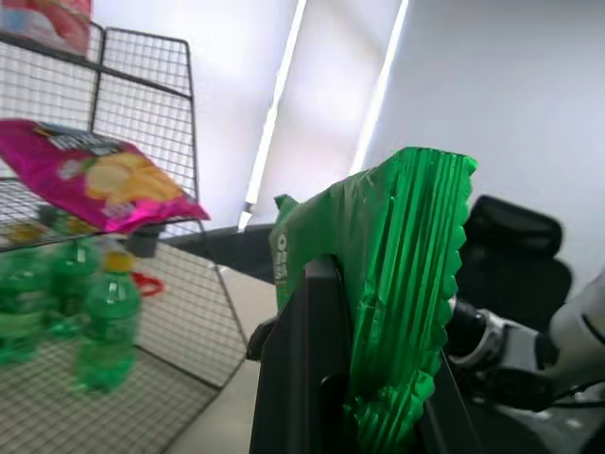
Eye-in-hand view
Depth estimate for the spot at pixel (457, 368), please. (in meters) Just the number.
0.405
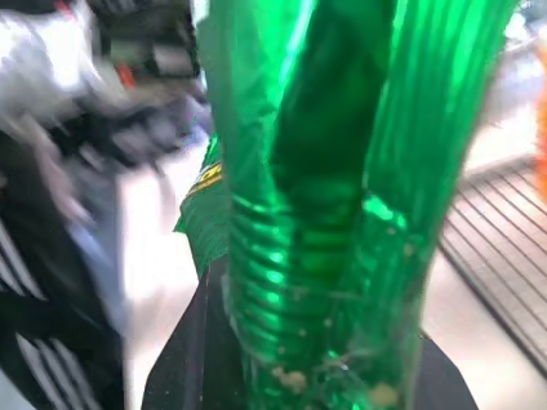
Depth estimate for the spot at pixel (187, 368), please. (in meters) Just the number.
0.064
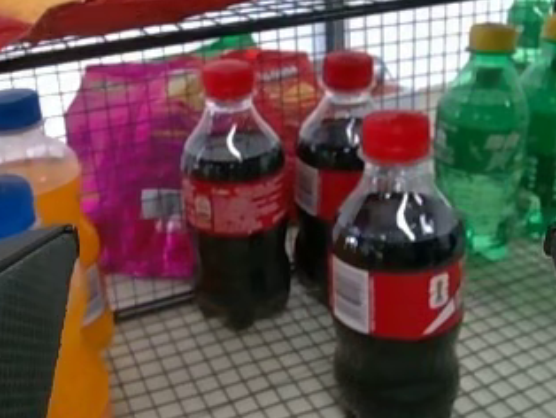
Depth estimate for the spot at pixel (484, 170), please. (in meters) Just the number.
0.438
